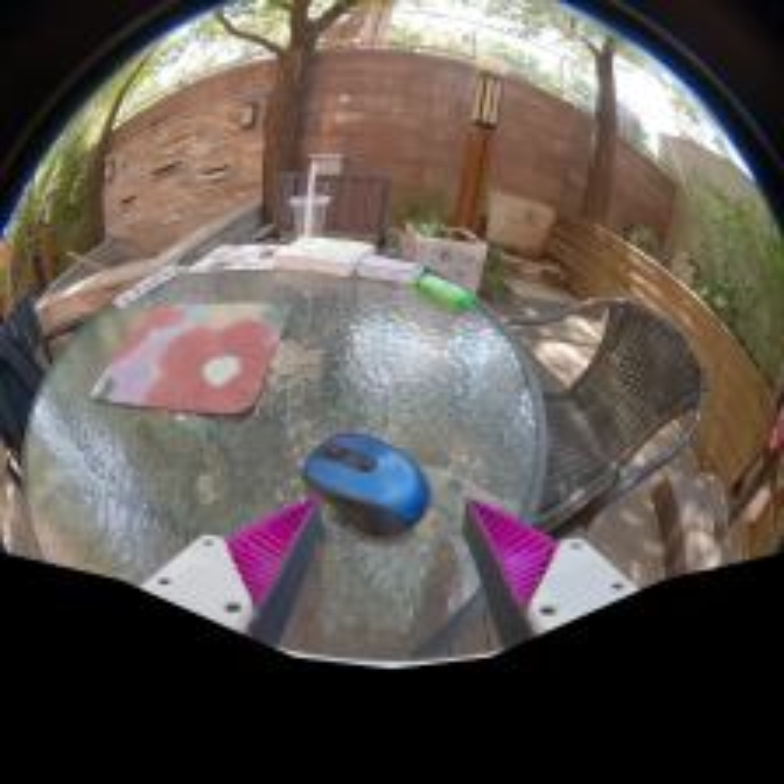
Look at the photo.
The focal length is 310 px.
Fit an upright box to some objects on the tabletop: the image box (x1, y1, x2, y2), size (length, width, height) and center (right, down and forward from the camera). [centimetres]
- blue computer mouse: [301, 434, 430, 539]; [8.6, 5.4, 3.3]; [-1.8, 6.5, 20.5] cm

